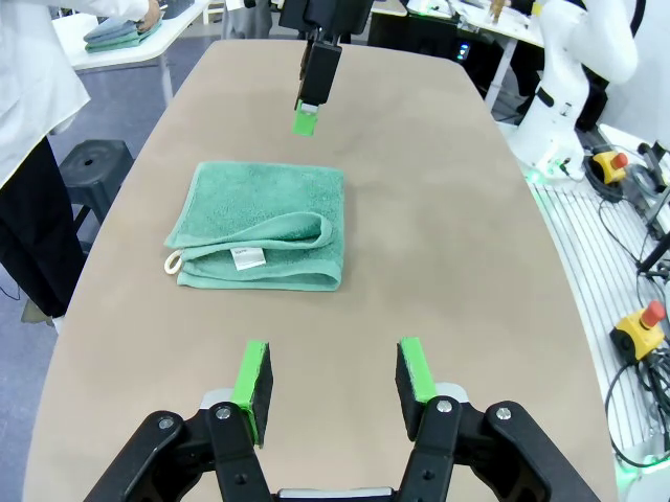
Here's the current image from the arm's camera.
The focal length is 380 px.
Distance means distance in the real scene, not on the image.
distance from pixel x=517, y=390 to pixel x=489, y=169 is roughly 35.2 centimeters
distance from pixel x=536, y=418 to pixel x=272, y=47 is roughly 83.9 centimeters
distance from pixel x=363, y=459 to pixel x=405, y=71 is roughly 73.4 centimeters
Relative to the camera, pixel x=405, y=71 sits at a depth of 73.6 centimeters.
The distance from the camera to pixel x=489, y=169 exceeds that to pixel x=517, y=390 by 21.4 centimeters.
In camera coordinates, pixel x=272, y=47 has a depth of 75.3 centimeters.
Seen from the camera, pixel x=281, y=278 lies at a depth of 39.2 centimeters.
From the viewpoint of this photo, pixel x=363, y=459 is 29.1 centimeters away.
